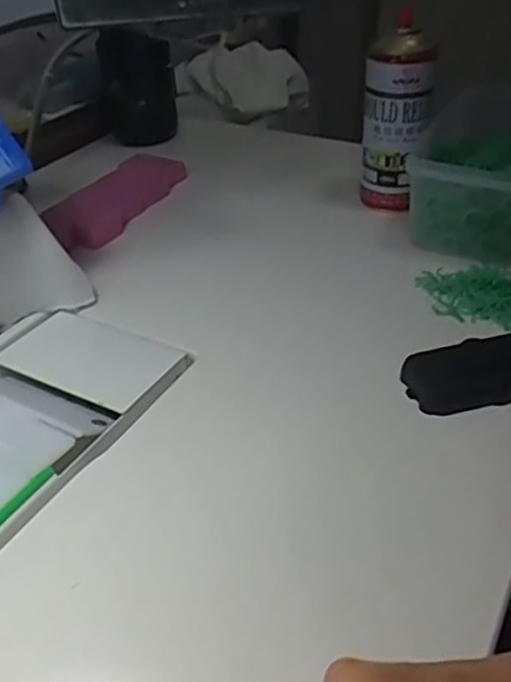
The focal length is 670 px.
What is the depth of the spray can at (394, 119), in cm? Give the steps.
Endpoints: (408, 3), (383, 209)
Real span ≈ 20.0 cm
Span in the image = √((408 - 383)² + (209 - 3)²) = 208 px
Depth = focal length · real span / span in the image = 670 · 20.0 / 208 = 64.4 cm
